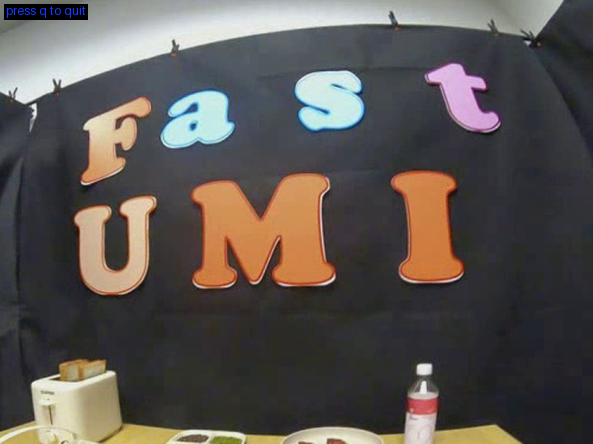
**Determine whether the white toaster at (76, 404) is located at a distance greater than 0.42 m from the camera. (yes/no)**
Yes.

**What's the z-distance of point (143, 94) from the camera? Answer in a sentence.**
The camera depth at point (143, 94) is 1.121 m.

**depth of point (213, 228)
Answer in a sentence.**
The distance between the lens and point (213, 228) is 0.941 m.

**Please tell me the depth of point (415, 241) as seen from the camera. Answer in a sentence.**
The z-distance from the camera to point (415, 241) is 0.867 m.

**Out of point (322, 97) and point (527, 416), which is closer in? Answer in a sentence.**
Measured from the camera, the closer of point (322, 97) and point (527, 416) is point (527, 416).

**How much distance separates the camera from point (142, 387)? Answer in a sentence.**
Judging by eye, point (142, 387) is 0.841 m from the camera.

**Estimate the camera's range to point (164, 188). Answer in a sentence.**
The camera sees point (164, 188) at a depth of 1.000 m.

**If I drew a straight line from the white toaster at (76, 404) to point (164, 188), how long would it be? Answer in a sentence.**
The actual distance between the white toaster at (76, 404) and point (164, 188) is close to 0.663 m.

